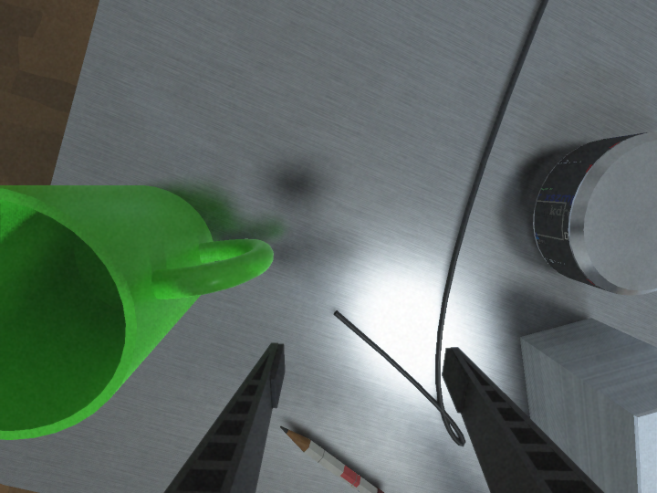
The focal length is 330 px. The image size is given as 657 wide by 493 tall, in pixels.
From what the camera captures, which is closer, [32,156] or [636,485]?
[636,485]

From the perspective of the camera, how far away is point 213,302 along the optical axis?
0.628ft

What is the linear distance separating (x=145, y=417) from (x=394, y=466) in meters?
0.16

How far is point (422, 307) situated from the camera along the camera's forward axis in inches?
8.02

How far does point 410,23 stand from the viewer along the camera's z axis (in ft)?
0.57

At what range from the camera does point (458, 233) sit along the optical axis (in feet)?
0.64

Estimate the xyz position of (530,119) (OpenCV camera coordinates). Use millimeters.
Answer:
(115, -72, 189)

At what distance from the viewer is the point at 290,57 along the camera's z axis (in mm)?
172

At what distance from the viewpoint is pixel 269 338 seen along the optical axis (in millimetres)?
198

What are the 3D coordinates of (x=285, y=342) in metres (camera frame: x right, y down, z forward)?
(-0.026, 0.058, 0.200)

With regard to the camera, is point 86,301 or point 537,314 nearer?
point 86,301

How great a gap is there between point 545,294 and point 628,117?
11.3 centimetres

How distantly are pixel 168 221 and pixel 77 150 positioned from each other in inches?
3.13

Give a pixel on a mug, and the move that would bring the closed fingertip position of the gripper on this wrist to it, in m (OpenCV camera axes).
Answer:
(82,300), offset (-0.138, -0.010, 0.058)

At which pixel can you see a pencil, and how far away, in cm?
(331, 463), 20.9 cm

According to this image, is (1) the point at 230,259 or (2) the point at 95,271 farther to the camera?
(2) the point at 95,271

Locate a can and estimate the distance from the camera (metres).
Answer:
(602, 215), 0.166 metres

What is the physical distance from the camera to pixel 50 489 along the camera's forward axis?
8.00 inches

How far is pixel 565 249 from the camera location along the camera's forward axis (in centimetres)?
17.7

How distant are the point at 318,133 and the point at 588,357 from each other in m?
0.19

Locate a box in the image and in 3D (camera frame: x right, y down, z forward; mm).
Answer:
[597, 401], at (129, 74, 160)
